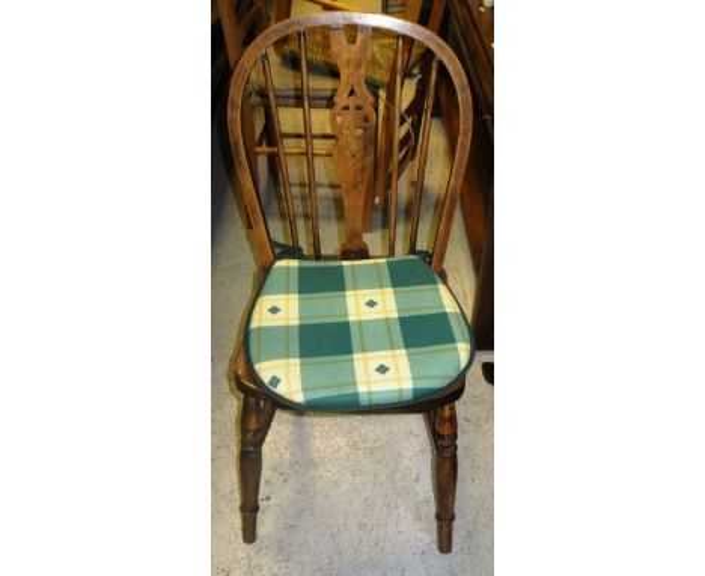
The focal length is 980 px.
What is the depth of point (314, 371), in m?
1.649
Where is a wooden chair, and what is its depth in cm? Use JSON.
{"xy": [350, 288], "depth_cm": 181.4}
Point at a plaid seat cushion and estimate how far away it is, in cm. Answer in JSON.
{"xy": [354, 332], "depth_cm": 171.9}
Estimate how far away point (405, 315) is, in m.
1.752
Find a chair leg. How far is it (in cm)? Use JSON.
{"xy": [445, 471], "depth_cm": 181.3}
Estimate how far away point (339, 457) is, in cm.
215.7
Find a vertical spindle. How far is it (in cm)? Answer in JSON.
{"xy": [308, 145], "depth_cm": 183.2}
